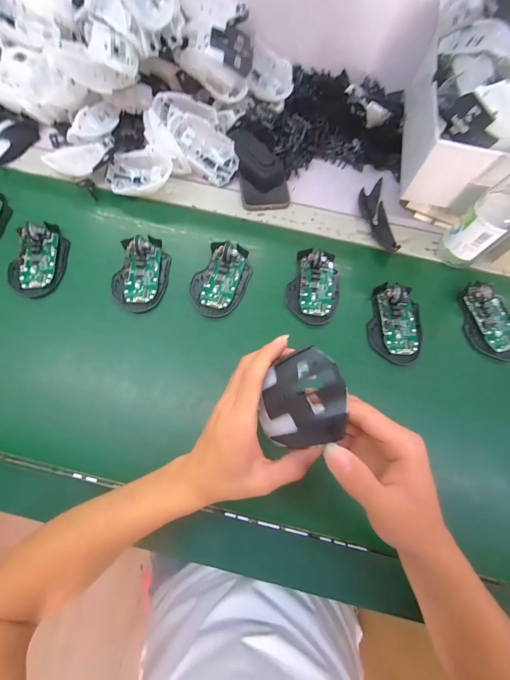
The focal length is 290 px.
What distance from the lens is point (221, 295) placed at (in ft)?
1.31

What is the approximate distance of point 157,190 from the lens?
1.449 ft

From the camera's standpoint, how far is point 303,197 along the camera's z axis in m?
0.47

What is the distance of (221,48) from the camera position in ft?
1.33

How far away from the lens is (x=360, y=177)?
49.1 centimetres

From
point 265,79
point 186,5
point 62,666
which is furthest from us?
point 62,666

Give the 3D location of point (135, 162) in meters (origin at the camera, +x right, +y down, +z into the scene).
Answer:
(-0.189, -0.282, 0.454)

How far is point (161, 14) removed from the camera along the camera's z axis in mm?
377

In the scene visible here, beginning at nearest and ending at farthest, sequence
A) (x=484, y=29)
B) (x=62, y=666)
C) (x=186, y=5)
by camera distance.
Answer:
(x=484, y=29) → (x=186, y=5) → (x=62, y=666)

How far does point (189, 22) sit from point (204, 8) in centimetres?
3.2

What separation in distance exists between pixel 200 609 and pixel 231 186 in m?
0.59

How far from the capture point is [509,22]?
336 mm

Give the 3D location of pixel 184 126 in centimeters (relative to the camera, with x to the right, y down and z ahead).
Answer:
(-10.9, -33.0, 44.2)

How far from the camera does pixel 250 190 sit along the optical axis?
18.19 inches

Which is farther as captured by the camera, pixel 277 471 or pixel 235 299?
pixel 235 299

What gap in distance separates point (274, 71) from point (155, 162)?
0.26m

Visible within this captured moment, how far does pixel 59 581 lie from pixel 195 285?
34.1 cm

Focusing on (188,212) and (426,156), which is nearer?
(426,156)

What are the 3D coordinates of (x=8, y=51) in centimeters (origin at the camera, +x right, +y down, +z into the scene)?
(-38.2, -44.6, 44.3)

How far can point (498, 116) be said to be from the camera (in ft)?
1.01

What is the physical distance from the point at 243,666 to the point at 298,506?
0.17m

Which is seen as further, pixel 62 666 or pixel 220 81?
pixel 62 666

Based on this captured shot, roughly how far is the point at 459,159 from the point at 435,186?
0.04 m
